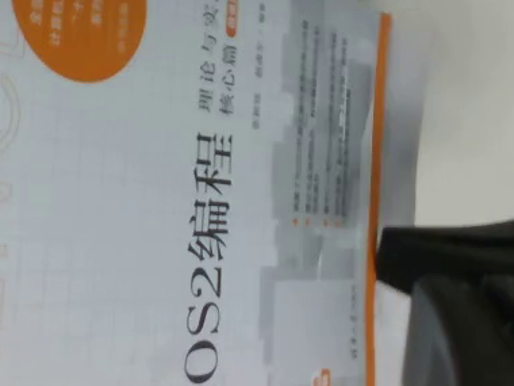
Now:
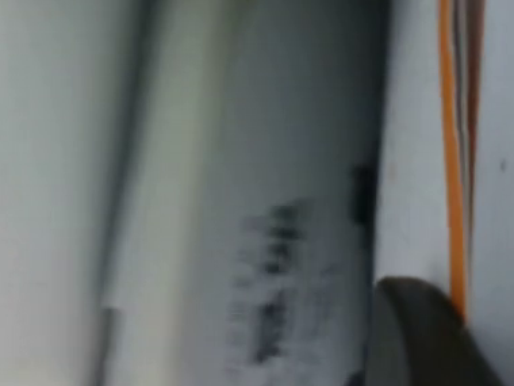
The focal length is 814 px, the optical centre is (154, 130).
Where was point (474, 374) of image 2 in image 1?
on the gripper
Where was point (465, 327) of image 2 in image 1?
on the gripper
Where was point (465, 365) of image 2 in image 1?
on the gripper
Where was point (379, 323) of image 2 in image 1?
on the gripper
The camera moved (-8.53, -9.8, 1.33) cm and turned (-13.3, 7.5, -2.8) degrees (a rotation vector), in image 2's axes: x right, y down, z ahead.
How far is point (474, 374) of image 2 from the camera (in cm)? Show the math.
Same point in image 1: it moves with the camera, so can't triangulate
Depth by eye ≈ 8.3 cm
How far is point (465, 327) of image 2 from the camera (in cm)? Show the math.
Same point in image 1: it moves with the camera, so can't triangulate
Depth by eye ≈ 9.6 cm
